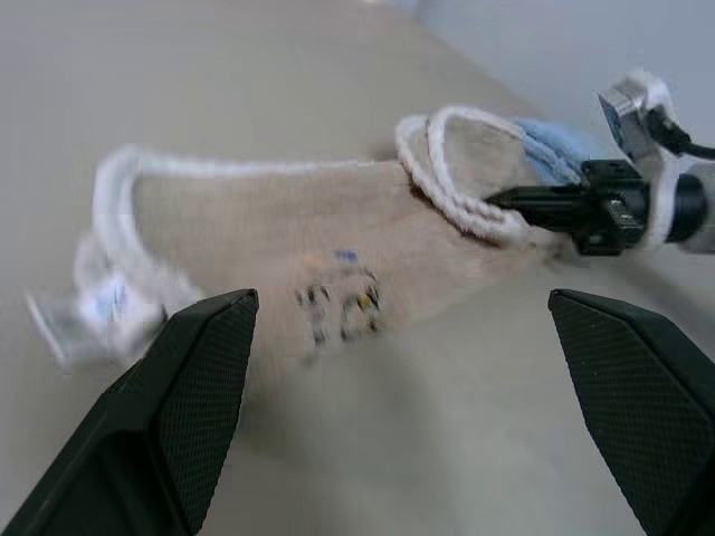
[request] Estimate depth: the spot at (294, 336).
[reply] 0.165 m.
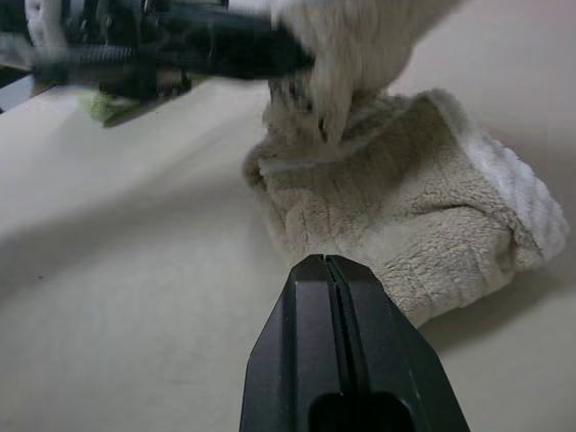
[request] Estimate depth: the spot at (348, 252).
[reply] 0.180 m.
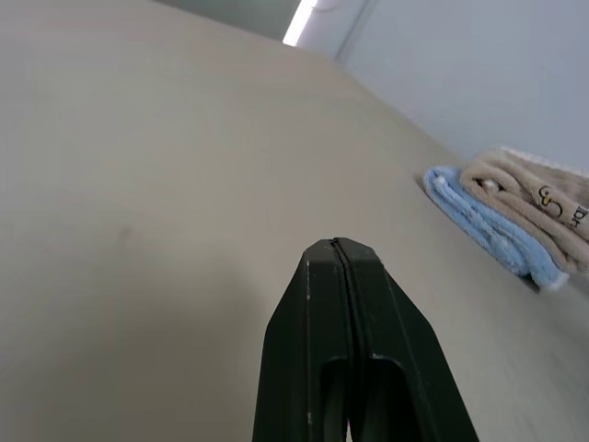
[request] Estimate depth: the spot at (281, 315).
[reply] 0.067 m.
